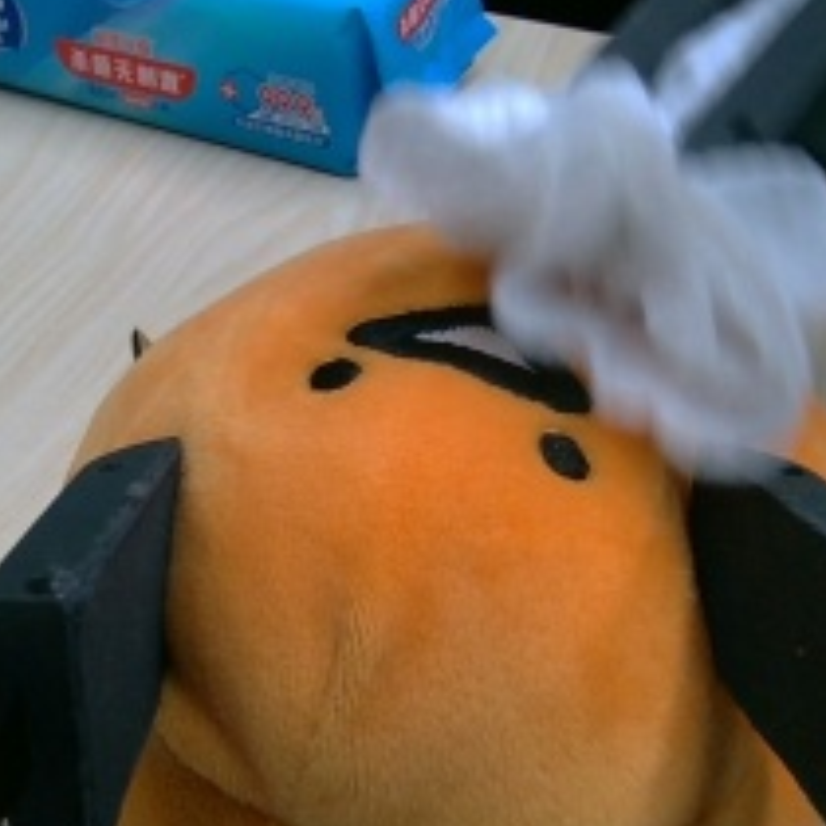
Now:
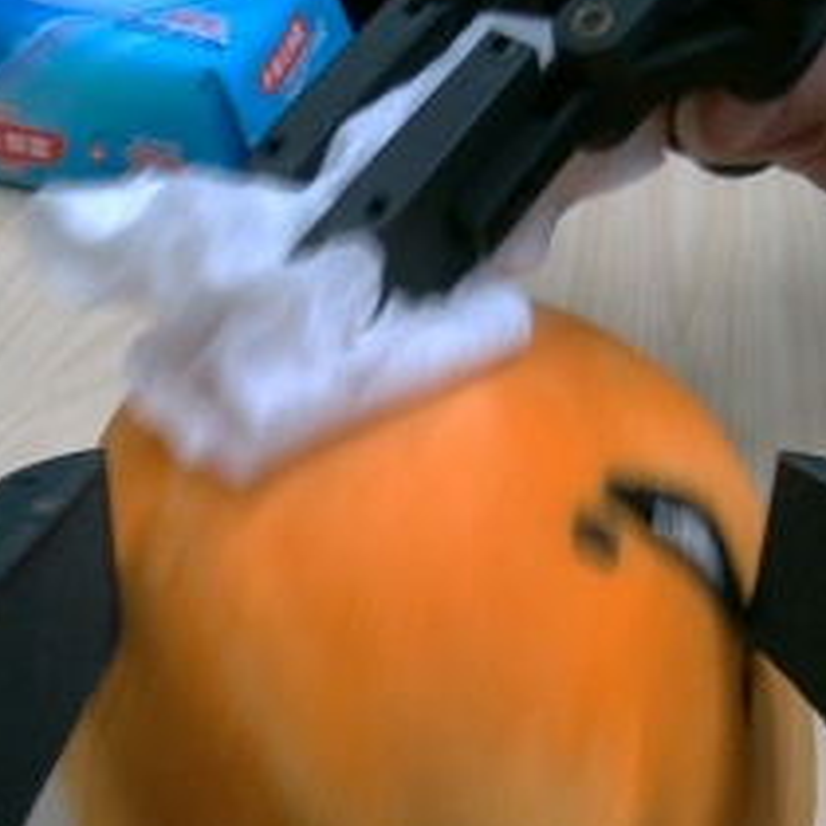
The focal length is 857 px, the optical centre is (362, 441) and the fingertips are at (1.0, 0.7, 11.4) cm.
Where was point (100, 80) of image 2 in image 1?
[240, 16]
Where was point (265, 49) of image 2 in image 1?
out of view
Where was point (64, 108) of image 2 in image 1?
[200, 43]
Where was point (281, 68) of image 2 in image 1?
[416, 17]
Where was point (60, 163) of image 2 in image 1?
[190, 99]
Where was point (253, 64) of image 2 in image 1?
[393, 9]
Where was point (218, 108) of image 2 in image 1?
[359, 49]
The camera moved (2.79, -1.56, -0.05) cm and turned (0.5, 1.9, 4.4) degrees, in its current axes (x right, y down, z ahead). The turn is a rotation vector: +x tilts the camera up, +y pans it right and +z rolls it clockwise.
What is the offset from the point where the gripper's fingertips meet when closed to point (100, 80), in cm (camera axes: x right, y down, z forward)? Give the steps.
Match in image 1: (240, 16)
Lens distortion: small
Corrected for the turn = (240, 16) rotated by (-0.5, -1.9, -4.4) degrees = (179, 34)
Disparity in x = 179 - 100 = 79 px
Pixels from centre = 179 - 362 = -183 px
Depth = (focal length * move right - pixels from centre * move ahead) / disparity = (857 * 2.79 - (-183) * (-0.05)) / 79 = (2391.03 - 9.15) / 79 = 2381.88 / 79 = 30.2 cm
Right of the camera ~ -9.3 cm
Down from the camera ~ -12.8 cm
Offset = (right, down, depth) - fingertips = (-9.3, -12.8, 30.2) - (1.0, 0.7, 11.4) = (-10.3, -13.5, 18.8) cm
Would closing now pinch that exact spot? no
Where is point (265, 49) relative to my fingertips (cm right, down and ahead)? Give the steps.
Match in image 1: out of view, so can't triangulate
Estimated depth ~ 30.5 cm
Right of the camera ~ -3.5 cm
Down from the camera ~ -14.1 cm
Offset = (right, down, depth) - fingertips = (-3.5, -14.1, 30.5) - (1.0, 0.7, 11.4) = (-4.5, -14.8, 19.1) cm
Would closing now pinch that exact spot? no
